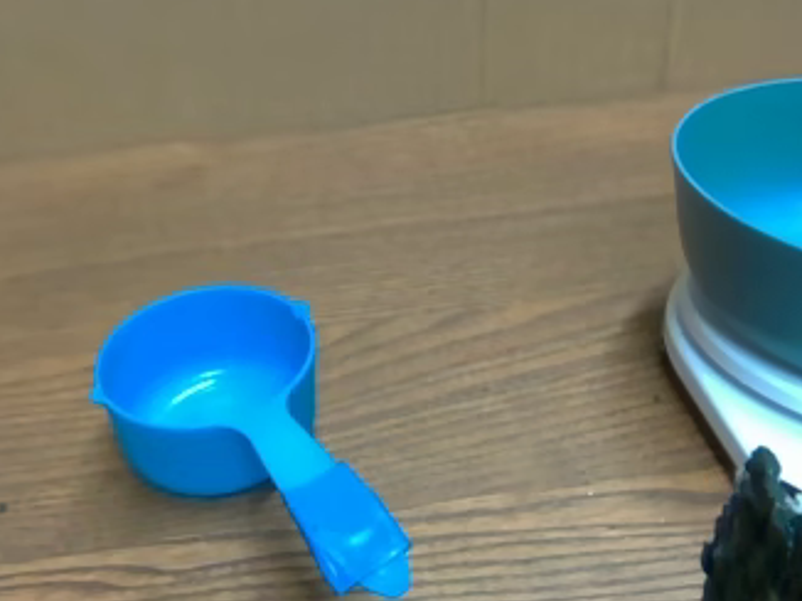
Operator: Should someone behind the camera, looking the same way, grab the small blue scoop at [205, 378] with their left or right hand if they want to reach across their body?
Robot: Right
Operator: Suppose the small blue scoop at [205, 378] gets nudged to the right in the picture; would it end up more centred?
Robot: Yes
